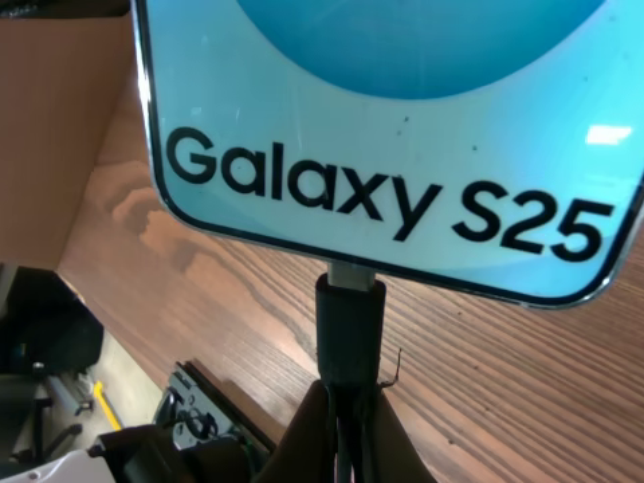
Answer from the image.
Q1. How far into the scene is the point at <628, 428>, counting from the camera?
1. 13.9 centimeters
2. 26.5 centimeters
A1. 2. 26.5 centimeters

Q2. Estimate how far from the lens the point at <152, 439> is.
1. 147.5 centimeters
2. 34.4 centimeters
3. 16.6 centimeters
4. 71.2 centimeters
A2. 2. 34.4 centimeters

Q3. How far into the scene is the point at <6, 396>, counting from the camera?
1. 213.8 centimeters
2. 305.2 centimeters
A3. 1. 213.8 centimeters

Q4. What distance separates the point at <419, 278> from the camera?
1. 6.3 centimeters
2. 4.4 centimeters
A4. 1. 6.3 centimeters

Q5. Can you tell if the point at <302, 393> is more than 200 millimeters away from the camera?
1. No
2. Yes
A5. 2. Yes

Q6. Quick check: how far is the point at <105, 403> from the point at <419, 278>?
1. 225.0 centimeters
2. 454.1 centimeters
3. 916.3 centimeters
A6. 1. 225.0 centimeters

